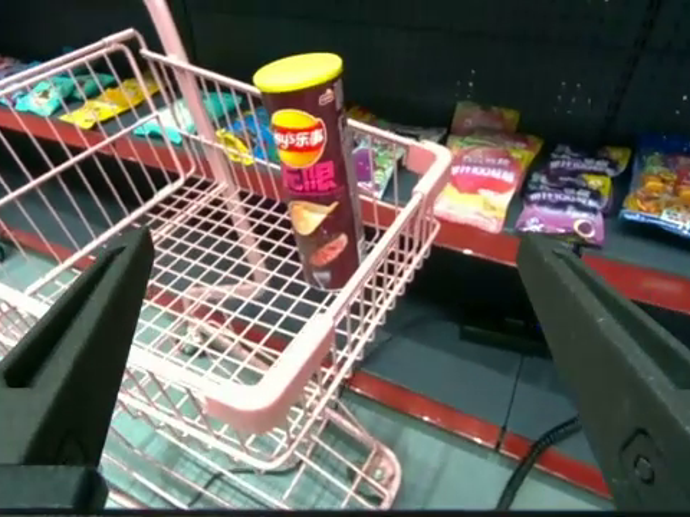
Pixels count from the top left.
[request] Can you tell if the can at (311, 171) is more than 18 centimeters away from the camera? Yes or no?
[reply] yes
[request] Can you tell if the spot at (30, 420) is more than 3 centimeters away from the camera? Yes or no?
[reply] yes
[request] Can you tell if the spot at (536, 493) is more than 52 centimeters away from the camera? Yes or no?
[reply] yes
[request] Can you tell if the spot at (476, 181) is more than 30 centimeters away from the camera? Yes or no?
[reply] yes
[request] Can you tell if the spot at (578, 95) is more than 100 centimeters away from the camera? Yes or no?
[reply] no
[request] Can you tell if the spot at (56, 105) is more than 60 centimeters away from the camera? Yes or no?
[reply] yes
